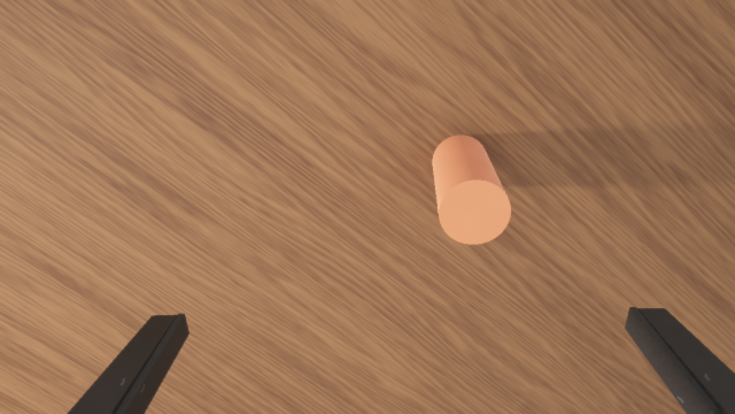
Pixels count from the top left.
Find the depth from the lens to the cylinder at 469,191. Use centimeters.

24.5 cm

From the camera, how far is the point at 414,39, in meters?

0.299 m

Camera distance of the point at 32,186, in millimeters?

366 mm

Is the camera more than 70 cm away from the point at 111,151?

no

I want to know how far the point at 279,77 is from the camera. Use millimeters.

316 mm

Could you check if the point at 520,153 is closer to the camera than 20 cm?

no

